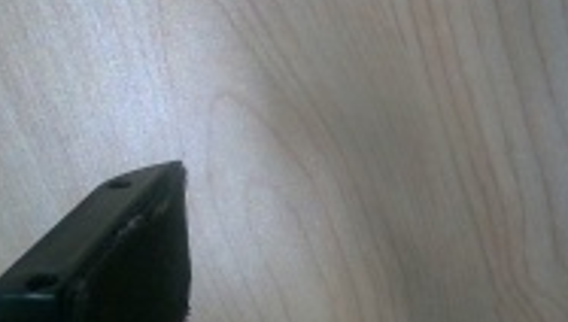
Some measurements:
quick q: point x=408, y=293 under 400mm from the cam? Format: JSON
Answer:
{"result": true}
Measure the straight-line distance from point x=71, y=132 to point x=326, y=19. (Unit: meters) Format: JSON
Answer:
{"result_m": 0.065}
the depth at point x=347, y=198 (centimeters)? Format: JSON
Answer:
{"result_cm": 15.9}
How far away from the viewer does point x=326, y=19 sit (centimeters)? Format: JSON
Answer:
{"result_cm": 15.2}
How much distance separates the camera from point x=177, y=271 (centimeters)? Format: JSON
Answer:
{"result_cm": 10.1}
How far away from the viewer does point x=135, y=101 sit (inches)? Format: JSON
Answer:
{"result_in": 6.3}
